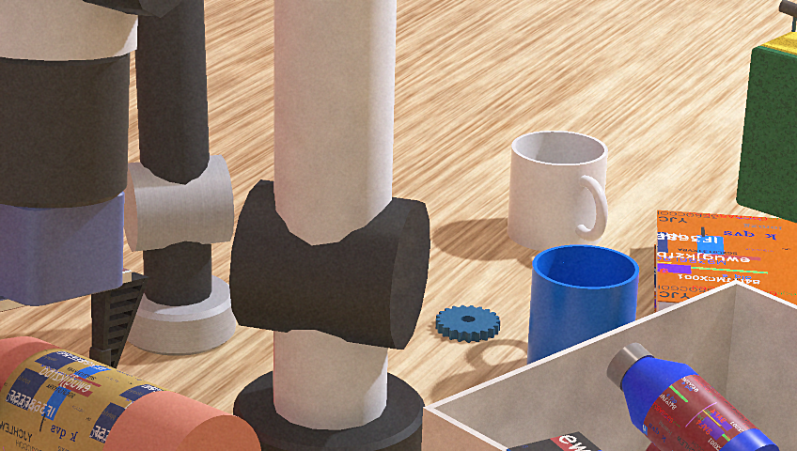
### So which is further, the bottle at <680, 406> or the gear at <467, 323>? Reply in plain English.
the gear

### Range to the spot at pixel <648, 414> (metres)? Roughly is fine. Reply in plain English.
1.3 meters or so.

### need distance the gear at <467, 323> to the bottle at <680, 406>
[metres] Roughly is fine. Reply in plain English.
I get 0.4 meters.

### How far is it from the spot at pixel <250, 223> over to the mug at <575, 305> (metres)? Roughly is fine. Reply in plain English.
That's roughly 0.3 meters.

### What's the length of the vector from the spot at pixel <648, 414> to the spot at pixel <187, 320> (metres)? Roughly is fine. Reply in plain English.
Looks like 0.4 meters.

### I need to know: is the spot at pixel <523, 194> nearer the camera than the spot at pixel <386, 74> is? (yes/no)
no

